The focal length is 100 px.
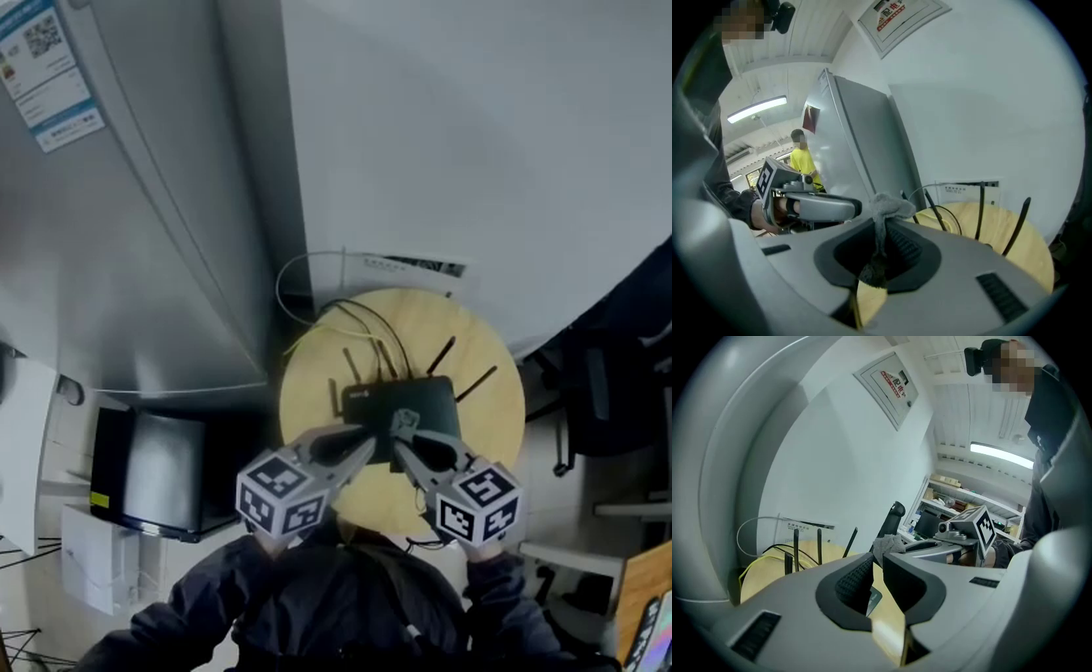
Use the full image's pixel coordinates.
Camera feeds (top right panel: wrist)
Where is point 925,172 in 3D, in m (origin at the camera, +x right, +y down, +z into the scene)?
(0.249, 0.026, 0.535)

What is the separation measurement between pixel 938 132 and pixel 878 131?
1.051 ft

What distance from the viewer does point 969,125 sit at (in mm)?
308

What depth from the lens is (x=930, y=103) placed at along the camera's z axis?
38.2cm

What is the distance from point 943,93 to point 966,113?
0.128 meters

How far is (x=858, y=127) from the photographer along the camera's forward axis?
428 mm

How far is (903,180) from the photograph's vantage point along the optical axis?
70.7 cm

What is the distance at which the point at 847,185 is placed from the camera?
499 mm

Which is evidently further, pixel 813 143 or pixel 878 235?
pixel 813 143

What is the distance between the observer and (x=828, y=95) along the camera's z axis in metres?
0.342

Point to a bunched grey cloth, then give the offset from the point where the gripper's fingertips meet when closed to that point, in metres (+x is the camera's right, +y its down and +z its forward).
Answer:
(887, 205), offset (0.012, -0.013, -0.004)

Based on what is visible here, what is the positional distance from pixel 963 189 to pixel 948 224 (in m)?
0.196

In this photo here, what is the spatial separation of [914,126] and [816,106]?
1.743 feet

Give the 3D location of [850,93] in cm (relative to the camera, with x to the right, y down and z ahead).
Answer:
(-15.8, -37.2, 41.6)

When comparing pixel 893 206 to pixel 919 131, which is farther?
pixel 919 131

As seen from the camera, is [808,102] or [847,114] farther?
[808,102]

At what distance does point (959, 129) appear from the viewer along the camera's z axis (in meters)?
0.343

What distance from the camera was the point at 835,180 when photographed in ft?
1.849
